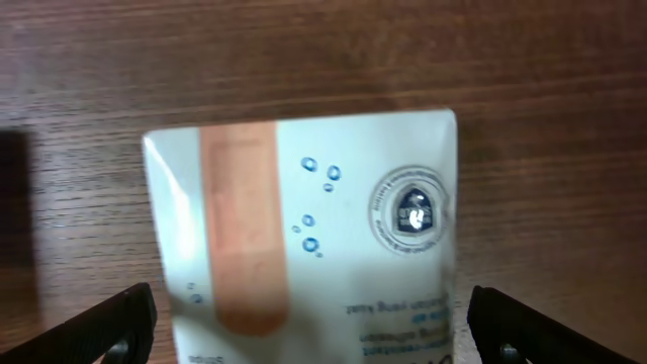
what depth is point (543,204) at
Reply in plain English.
Point (543,204) has a depth from the camera of 13.1 cm.

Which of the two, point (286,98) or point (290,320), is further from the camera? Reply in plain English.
For point (286,98) versus point (290,320), the deeper object is point (286,98).

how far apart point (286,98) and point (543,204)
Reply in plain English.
The distance of point (286,98) from point (543,204) is about 11.0 cm.

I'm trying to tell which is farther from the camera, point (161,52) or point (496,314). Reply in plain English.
In this photo, of point (161,52) and point (496,314), the more distant one is point (161,52).

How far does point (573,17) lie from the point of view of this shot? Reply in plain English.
The camera is separated from point (573,17) by 12.7 cm.

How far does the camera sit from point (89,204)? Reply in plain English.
By my estimate, point (89,204) is 12.0 cm from the camera.

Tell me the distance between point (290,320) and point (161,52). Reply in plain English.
The straight-line distance between point (290,320) and point (161,52) is 10.3 cm.

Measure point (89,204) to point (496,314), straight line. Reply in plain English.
Measured in 3D, the distance from point (89,204) to point (496,314) is 13.8 cm.

